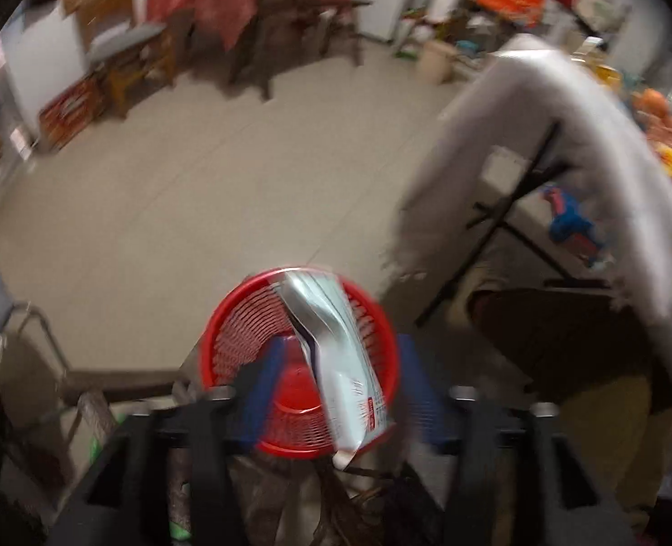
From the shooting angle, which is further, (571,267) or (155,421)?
(571,267)

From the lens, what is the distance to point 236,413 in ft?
0.24

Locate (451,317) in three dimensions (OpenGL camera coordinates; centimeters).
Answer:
(35.7, -13.9, -80.3)

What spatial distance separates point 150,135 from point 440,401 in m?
1.45

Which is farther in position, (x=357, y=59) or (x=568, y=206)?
(x=357, y=59)

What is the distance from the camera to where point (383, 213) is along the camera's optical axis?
95.1 centimetres

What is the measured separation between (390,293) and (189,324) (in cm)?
59.0

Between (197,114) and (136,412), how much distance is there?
1.43 metres

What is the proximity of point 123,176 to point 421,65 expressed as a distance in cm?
196.3

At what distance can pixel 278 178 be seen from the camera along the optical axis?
94.8 centimetres

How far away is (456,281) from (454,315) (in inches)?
7.00

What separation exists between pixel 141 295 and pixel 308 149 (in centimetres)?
81.5

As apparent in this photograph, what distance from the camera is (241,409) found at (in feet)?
0.24

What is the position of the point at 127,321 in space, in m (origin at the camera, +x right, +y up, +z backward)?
(-0.621, -0.144, -0.651)

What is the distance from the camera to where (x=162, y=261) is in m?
0.75

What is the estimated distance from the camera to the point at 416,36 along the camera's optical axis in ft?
5.00

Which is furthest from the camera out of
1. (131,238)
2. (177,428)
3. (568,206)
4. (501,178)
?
(501,178)

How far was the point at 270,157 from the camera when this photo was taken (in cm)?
99.1

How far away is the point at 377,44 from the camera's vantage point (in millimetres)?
1803

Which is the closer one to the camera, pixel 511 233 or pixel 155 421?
pixel 155 421

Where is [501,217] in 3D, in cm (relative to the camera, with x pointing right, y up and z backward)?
(38.4, 12.9, -55.9)

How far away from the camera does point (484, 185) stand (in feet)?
3.71

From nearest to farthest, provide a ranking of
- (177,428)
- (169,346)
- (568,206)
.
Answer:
1. (177,428)
2. (169,346)
3. (568,206)
